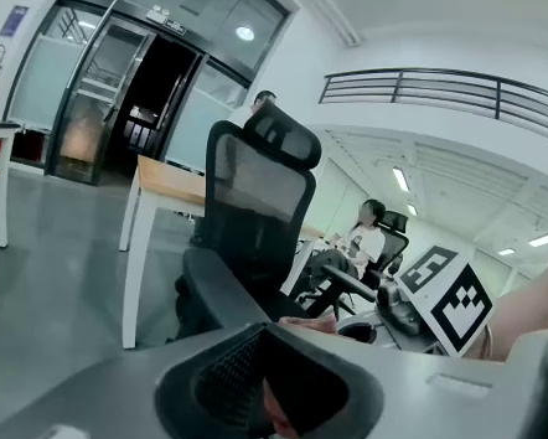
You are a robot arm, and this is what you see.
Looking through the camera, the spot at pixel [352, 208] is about 5.66 m away.
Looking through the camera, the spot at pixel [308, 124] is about 3.46 m away.
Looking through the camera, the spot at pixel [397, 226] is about 1.70 m away.
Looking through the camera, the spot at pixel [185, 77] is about 2.32 m away.
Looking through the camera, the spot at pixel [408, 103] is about 2.28 m away.
